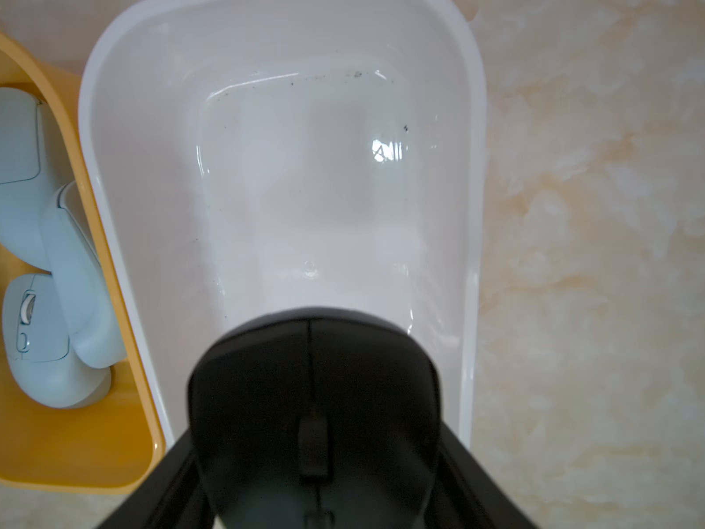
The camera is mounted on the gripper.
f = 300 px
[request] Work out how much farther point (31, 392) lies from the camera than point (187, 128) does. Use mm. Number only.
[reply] 30
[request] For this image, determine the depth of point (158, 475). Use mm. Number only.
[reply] 62
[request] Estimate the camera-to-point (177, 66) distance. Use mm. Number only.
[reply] 131
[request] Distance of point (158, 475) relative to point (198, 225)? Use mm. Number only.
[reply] 148
